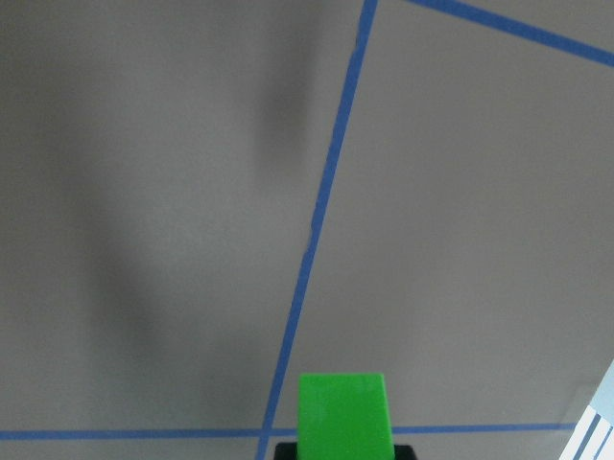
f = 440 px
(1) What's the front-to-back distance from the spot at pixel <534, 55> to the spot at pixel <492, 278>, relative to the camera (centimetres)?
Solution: By about 7.7 centimeters.
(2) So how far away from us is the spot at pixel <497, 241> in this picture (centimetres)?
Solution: The camera is 41.5 centimeters from the spot at pixel <497, 241>.
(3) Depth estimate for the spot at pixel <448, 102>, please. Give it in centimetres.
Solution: Depth: 35.1 centimeters.
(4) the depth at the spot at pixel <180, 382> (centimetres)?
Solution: It's about 38.9 centimeters away.
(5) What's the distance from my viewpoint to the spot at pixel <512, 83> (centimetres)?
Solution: 35.8 centimeters or so.
